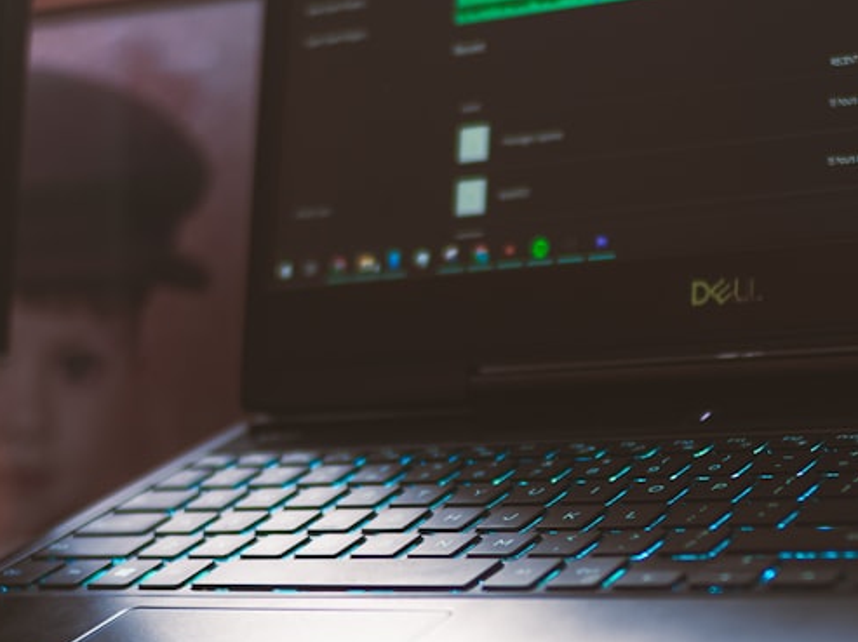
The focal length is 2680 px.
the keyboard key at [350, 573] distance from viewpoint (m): 0.80
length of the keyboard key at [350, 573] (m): 0.09
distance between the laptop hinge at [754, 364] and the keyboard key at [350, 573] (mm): 157
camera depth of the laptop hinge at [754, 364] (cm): 87
